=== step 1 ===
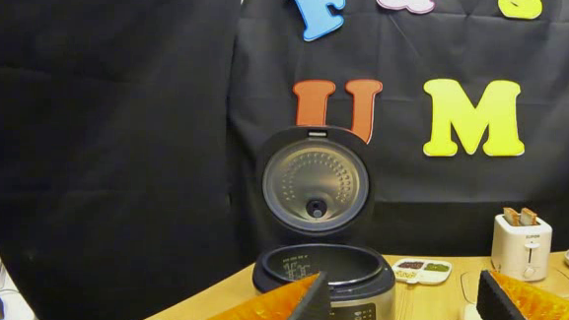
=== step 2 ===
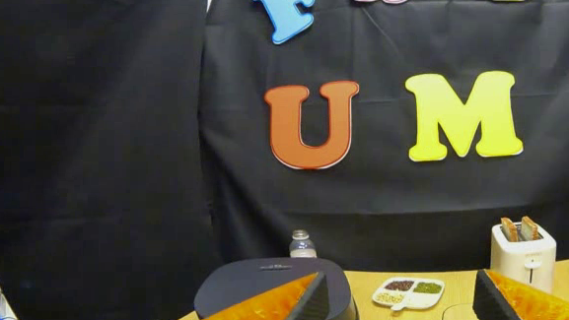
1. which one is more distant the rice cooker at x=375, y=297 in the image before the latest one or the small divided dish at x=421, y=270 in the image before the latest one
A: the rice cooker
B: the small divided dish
B
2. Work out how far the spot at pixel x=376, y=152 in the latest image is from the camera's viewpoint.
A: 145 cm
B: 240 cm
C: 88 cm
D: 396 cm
C
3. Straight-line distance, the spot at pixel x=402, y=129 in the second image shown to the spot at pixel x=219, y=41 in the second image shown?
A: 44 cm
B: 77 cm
B
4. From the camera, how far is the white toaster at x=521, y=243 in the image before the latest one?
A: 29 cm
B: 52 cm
B
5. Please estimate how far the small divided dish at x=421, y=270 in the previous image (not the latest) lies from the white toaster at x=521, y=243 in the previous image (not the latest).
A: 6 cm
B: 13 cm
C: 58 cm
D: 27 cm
D
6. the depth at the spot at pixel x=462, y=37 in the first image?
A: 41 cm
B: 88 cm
B
